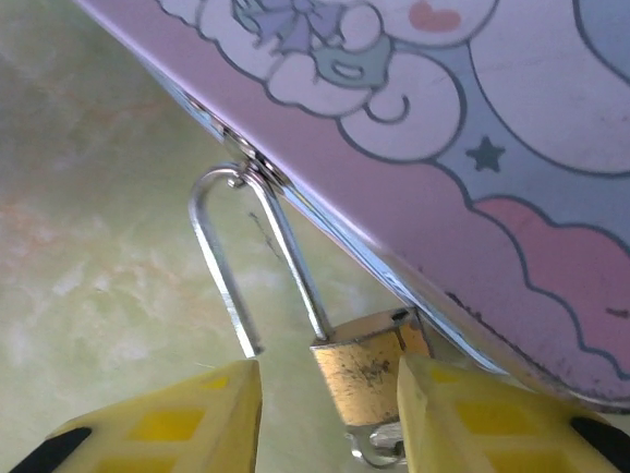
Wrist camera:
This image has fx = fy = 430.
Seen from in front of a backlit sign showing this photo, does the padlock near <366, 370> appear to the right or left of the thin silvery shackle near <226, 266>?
Right

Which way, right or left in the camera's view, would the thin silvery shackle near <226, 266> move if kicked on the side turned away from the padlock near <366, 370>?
Right

